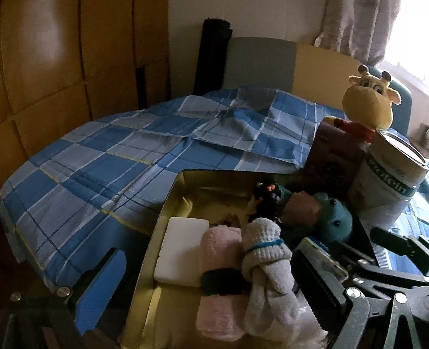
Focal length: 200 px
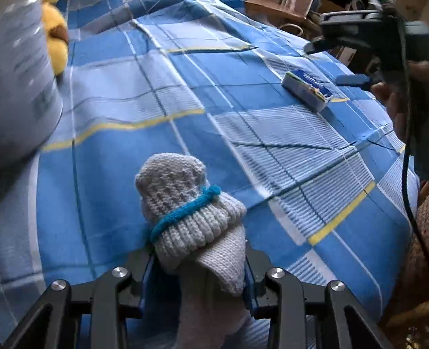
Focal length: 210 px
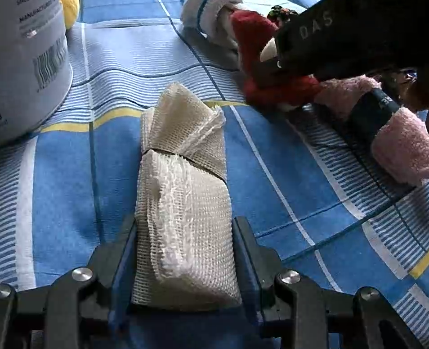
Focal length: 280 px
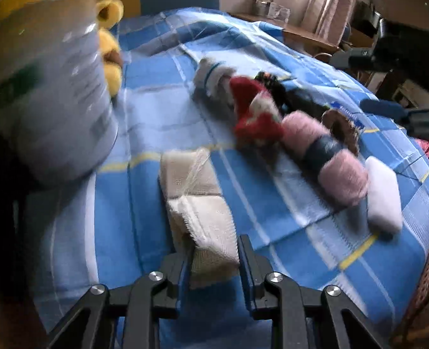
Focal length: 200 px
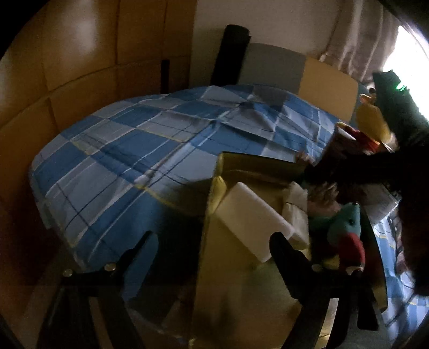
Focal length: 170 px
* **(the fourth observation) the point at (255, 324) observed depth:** 9.7 cm
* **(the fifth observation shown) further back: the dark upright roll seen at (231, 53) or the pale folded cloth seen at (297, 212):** The dark upright roll
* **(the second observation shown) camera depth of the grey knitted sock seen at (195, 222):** 8.4 cm
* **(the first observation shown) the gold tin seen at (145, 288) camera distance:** 17.5 cm
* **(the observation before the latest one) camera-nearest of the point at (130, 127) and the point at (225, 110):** The point at (130, 127)
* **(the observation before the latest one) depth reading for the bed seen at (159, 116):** 21.8 cm
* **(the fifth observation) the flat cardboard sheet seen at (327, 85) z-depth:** 65.9 cm
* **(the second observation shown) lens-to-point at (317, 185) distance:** 18.4 cm
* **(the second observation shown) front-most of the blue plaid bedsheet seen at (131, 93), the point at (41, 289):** The point at (41, 289)
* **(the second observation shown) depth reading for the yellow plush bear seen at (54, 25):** 15.2 cm
